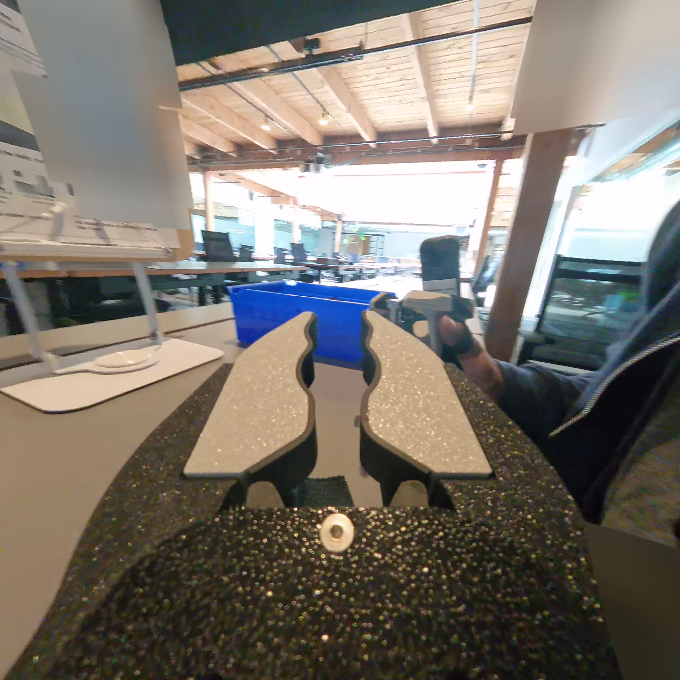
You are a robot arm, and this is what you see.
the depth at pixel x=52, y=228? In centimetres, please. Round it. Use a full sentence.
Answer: Pixel x=52, y=228 lies at roughly 34cm from the camera.
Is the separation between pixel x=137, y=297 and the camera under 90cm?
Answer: no
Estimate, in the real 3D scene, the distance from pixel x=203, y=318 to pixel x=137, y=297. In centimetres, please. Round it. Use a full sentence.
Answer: A straight line from pixel x=203, y=318 to pixel x=137, y=297 would be 193cm long.
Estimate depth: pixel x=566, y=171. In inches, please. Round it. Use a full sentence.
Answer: The camera is separated from pixel x=566, y=171 by 188in.
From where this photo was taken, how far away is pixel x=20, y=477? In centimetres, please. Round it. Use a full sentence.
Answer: From the lens, pixel x=20, y=477 is about 21cm away.
